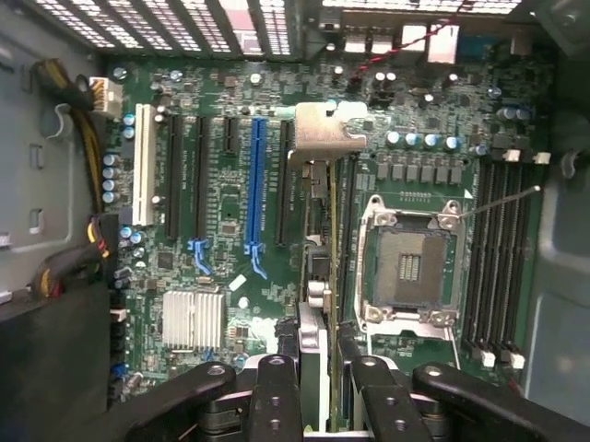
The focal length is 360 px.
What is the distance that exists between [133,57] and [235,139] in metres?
0.098

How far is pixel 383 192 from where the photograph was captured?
0.264 metres

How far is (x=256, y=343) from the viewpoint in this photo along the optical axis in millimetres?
276

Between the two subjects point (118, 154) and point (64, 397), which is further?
point (118, 154)

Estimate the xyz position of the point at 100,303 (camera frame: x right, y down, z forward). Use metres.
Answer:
(-0.130, 0.053, 0.244)

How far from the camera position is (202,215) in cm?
26.7

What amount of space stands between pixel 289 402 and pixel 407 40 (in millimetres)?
228

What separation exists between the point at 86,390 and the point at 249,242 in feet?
0.469

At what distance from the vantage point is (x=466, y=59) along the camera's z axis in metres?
0.253

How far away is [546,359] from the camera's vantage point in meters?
0.248

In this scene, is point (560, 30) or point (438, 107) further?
point (438, 107)

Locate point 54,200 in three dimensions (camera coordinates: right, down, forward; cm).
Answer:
(-15.4, -1.6, 23.1)

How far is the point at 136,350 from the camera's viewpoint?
28.1 cm

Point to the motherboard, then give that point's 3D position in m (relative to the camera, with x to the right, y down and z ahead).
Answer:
(221, 184), at (-0.053, -0.030, 0.268)

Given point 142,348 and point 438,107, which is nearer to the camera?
point 438,107

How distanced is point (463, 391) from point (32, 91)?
0.255 meters

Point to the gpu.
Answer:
(315, 267)

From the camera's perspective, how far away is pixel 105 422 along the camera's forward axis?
78 mm

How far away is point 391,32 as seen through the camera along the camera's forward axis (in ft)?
0.785
